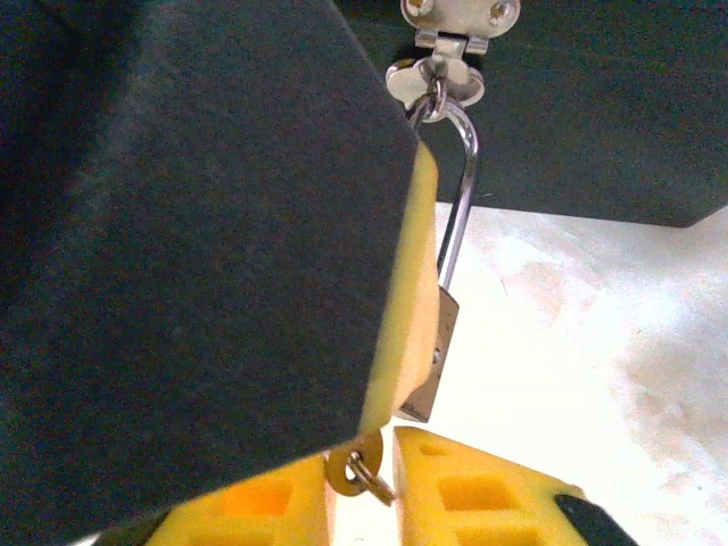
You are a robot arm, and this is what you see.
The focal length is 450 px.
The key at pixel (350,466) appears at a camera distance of 75 mm.
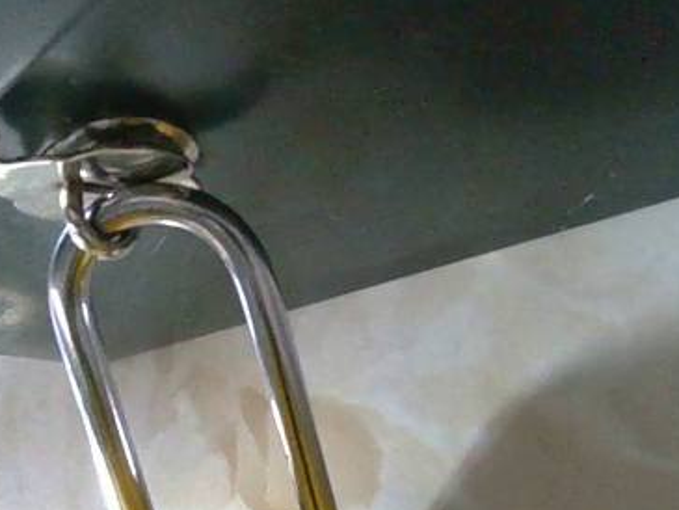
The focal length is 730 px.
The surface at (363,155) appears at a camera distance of 83 mm.
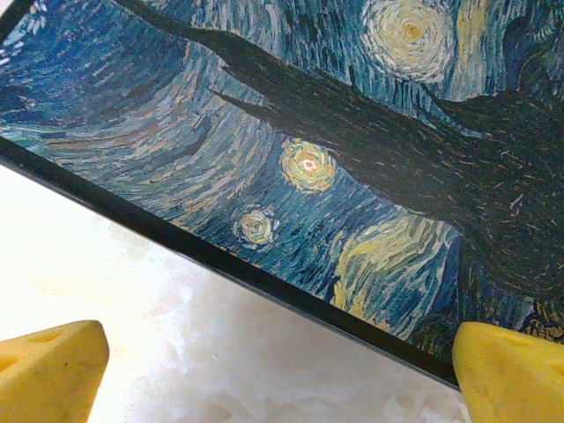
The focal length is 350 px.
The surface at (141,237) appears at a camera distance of 158 mm.
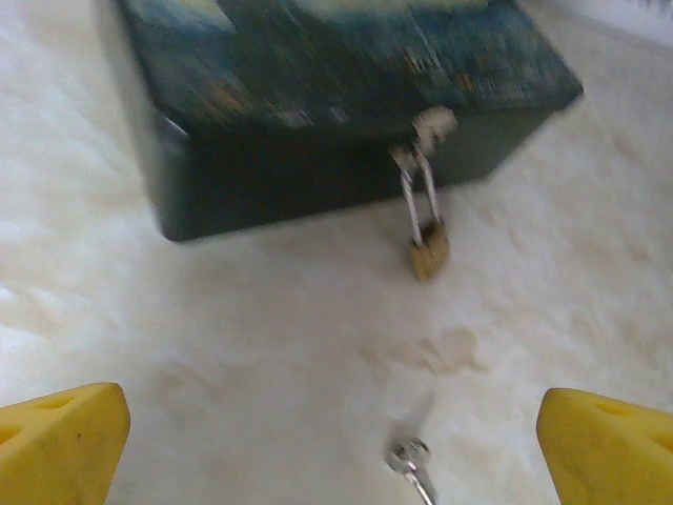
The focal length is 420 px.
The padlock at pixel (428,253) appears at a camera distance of 229 mm.
